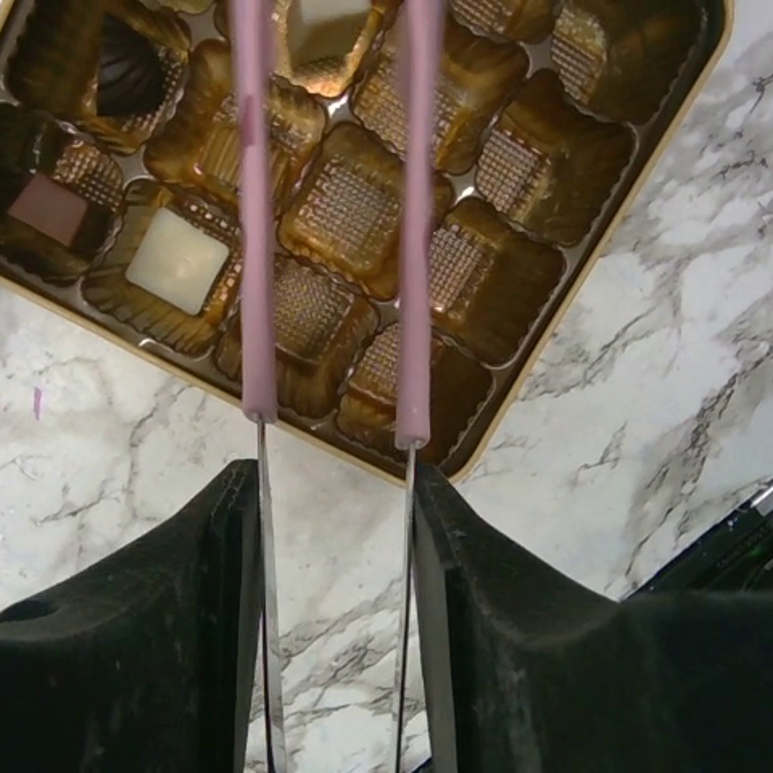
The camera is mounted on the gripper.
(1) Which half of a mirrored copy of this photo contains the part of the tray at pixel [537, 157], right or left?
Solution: left
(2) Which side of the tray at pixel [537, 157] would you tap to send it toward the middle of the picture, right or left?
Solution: right
